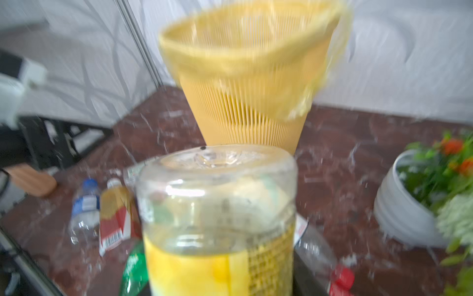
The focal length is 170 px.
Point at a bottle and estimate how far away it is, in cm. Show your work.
Location: (86, 202)
Endpoints: (72, 210), (99, 212)
Size in pixels = √((99 - 72)² + (212 - 210)²) = 27 px
True size ≈ 5.8 cm
Distance from the camera = focal length · true size / size in pixels = 170 · 5.8 / 27 = 36.5 cm
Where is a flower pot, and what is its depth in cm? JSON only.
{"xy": [404, 219], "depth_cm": 25.4}
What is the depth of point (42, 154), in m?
0.22
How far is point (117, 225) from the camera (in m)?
0.32
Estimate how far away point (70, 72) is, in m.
0.59
